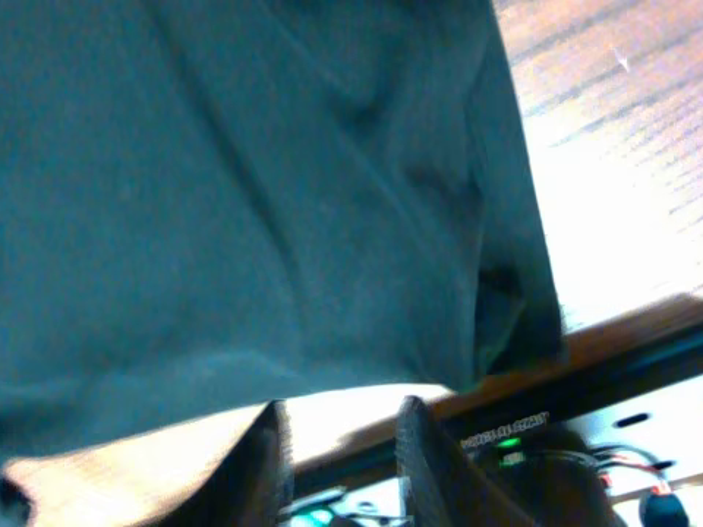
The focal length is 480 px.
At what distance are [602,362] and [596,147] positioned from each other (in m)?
0.11

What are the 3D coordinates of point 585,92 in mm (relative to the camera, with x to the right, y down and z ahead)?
(83, -61, 169)

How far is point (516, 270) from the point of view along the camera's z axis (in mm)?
209

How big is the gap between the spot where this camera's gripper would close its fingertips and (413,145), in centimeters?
12.0

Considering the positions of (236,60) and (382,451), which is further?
(382,451)

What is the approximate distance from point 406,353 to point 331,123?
4.66 inches

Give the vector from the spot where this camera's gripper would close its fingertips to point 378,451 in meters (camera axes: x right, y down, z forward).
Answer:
(0.018, 0.075, 0.183)

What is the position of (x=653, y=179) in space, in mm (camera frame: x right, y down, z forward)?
(117, -33, 185)

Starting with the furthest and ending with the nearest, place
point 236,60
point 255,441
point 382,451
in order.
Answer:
1. point 382,451
2. point 236,60
3. point 255,441

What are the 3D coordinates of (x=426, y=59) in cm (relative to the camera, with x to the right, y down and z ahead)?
(2.6, -7.1, 16.5)

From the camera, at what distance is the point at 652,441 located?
219mm

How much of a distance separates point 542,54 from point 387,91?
0.177 feet

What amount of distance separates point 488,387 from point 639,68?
161 mm

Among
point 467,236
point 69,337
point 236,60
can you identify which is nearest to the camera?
point 236,60

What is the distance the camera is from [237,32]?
0.16 m

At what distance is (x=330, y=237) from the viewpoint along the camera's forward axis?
0.20 m

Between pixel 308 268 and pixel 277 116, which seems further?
pixel 308 268

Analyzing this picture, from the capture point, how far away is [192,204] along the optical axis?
0.654 ft

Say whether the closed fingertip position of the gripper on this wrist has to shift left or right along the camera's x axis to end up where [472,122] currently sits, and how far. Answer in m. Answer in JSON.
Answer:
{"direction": "right", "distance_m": 0.047}

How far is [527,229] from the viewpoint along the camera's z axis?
0.20 meters

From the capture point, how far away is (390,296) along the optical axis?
21.9cm

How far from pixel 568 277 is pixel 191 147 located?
0.557 ft

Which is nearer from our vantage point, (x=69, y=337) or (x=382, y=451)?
(x=69, y=337)

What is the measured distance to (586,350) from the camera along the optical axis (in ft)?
0.77

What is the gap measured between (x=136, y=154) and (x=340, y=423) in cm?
17.9

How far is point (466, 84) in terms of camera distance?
0.17 metres

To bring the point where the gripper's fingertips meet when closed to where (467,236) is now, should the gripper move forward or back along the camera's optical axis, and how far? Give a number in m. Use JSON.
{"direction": "forward", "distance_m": 0.101}
